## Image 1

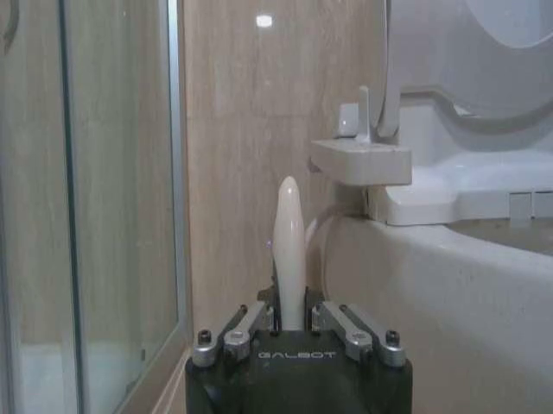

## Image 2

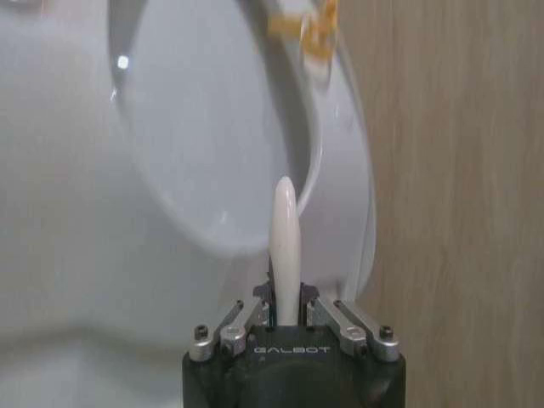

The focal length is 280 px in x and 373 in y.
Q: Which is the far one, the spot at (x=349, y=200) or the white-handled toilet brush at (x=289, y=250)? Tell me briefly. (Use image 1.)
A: The spot at (x=349, y=200), by depth.
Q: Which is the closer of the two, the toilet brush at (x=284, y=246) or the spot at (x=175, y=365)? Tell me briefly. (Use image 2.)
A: the toilet brush at (x=284, y=246)
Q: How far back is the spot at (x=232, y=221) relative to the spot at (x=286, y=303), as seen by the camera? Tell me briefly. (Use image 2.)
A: 5.3 in behind.
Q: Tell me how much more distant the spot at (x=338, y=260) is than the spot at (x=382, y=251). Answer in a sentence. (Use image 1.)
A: I'd say 5.1 in.
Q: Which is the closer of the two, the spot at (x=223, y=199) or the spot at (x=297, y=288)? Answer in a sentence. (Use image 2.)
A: The nearer one is the spot at (x=297, y=288).
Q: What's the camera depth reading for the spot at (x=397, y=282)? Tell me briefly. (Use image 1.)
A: About 12.7 in from the camera.
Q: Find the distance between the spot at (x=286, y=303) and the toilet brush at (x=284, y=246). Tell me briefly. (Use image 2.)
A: 1.1 in or so.
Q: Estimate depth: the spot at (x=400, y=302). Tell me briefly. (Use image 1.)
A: Roughly 12.5 in.
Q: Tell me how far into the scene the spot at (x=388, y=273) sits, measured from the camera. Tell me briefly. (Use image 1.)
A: Approximately 13.4 in.
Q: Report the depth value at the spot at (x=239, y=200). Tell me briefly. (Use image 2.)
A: About 12.9 in from the camera.
